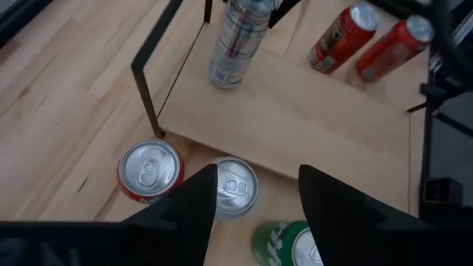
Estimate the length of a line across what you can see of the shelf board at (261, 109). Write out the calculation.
True span: about 40.5 cm
Opposite edges: (180, 73), (408, 175)
Apparent span = sqrt((408 - 180)^2 + (175 - 73)^2) = 250 px
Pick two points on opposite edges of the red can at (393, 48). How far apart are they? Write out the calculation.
True span: about 6.1 cm
Opposite edges: (384, 35), (404, 63)
Apparent span = sqrt((404 - 384)^2 + (63 - 35)^2) = 34 px
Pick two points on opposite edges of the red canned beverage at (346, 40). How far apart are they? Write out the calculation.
True span: about 6.2 cm
Opposite edges: (331, 25), (356, 51)
Apparent span = sqrt((356 - 331)^2 + (51 - 25)^2) = 36 px
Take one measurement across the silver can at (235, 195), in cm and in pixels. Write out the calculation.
True span: about 6.0 cm
Opposite edges: (234, 158), (237, 217)
Apparent span = sqrt((237 - 234)^2 + (217 - 158)^2) = 59 px
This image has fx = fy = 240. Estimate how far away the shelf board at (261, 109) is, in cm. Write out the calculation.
Distance = focal length * true span / apparent span = 240 * 40.5 / 250 = 38.9 cm
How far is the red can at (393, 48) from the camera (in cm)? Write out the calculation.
Distance = focal length * true span / apparent span = 240 * 6.1 / 34 = 43.1 cm
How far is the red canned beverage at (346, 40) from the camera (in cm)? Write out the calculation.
Distance = focal length * true span / apparent span = 240 * 6.2 / 36 = 41.3 cm
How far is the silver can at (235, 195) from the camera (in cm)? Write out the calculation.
Distance = focal length * true span / apparent span = 240 * 6.0 / 59 = 24.4 cm
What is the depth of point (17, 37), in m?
0.354
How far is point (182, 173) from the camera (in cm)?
23.8
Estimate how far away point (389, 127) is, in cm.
42.1
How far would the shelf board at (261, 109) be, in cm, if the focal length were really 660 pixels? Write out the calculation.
Distance = focal length * true span / apparent span = 660 * 40.5 / 250 = 106.9 cm
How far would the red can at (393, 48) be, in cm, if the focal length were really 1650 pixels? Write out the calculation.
Distance = focal length * true span / apparent span = 1650 * 6.1 / 34 = 296.0 cm
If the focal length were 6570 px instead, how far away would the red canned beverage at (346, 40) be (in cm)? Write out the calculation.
Distance = focal length * true span / apparent span = 6570 * 6.2 / 36 = 1131.5 cm
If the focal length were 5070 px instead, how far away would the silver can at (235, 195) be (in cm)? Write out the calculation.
Distance = focal length * true span / apparent span = 5070 * 6.0 / 59 = 515.6 cm
